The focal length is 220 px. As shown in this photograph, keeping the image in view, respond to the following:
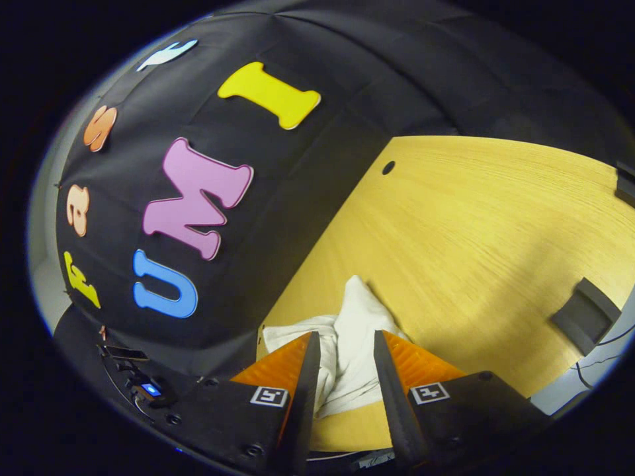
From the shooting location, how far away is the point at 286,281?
0.83 meters

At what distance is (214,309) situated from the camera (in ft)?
2.54

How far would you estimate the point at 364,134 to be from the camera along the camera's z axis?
0.63 m

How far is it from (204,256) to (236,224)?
0.584 ft

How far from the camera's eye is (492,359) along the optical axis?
4.89 inches

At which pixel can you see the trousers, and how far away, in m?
(354, 317), 0.321 m

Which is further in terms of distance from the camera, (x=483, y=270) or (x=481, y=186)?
(x=481, y=186)

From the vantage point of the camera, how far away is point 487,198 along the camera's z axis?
0.738 feet

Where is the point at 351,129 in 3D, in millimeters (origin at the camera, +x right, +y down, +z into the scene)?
(102, -406, 611)

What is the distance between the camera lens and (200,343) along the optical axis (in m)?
0.82

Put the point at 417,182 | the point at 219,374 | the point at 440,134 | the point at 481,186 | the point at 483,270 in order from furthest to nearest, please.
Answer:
the point at 219,374 > the point at 440,134 > the point at 417,182 > the point at 481,186 > the point at 483,270

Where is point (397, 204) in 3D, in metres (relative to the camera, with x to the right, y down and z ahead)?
(0.177, -0.085, 0.440)

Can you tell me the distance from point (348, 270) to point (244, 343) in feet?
2.56

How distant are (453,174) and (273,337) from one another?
0.44m

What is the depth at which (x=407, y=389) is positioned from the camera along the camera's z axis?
6.5cm

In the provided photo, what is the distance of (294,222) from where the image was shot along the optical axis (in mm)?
720

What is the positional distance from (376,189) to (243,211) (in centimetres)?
41.2

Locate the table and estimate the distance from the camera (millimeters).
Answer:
(479, 218), 227 millimeters

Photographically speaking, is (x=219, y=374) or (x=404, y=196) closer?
(x=404, y=196)
